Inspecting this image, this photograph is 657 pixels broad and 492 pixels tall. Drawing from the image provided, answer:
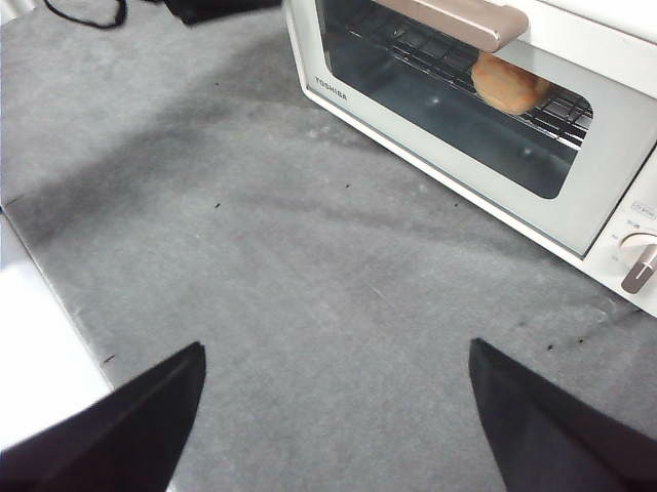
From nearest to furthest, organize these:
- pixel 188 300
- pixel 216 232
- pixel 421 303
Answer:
pixel 421 303 < pixel 188 300 < pixel 216 232

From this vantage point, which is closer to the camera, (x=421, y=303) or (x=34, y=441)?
(x=34, y=441)

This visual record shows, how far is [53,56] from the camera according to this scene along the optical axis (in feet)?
1.932

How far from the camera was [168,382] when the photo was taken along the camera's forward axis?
99 mm

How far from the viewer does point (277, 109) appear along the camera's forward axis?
492 mm

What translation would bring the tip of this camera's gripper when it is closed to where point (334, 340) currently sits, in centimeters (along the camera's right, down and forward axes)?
(-0.3, 4.4, 22.7)

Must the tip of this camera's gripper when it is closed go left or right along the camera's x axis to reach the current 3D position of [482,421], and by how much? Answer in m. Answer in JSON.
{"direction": "right", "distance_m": 0.034}

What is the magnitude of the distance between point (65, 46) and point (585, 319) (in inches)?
26.30

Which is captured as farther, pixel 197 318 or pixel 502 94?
pixel 197 318

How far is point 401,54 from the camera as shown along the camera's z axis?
1.519 ft

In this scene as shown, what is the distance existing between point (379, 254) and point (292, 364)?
114 mm

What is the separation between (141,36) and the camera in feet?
1.936

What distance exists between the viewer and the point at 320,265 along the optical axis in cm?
38.5

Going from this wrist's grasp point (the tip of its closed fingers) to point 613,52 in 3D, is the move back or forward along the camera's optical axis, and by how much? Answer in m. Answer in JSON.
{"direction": "forward", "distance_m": 0.089}

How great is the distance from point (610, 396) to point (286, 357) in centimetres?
22.3

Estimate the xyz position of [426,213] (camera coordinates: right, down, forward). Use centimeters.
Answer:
(7.8, -2.7, 40.1)

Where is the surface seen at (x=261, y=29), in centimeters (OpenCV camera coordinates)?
(-9.2, -26.4, 57.0)

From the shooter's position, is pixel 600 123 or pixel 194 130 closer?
pixel 600 123

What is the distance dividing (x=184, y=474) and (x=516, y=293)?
26.9 cm

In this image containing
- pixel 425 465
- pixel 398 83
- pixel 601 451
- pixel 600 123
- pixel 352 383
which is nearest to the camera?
pixel 601 451

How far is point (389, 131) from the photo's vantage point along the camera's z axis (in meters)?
0.404

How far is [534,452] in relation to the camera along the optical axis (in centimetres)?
8.9

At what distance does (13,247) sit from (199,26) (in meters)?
0.344

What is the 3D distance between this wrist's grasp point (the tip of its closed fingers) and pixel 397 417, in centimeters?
21.6

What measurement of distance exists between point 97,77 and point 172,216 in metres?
0.253

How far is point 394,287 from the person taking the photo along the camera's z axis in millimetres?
367

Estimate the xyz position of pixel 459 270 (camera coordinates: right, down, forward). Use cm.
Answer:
(9.8, 2.1, 36.9)
